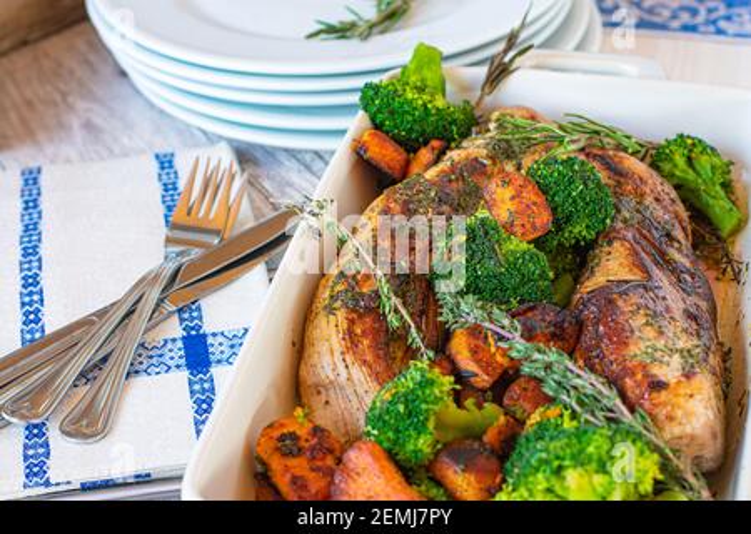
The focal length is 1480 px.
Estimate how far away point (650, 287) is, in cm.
71.8
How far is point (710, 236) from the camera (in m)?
0.824
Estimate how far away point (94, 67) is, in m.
1.129
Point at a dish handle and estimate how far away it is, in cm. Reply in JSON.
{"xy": [594, 64], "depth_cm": 92.0}
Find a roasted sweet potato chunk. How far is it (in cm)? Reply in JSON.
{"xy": [371, 476], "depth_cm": 62.7}
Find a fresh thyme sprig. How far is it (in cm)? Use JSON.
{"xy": [573, 384], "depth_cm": 65.2}
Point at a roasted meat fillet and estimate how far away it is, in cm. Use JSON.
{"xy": [653, 311], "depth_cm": 70.4}
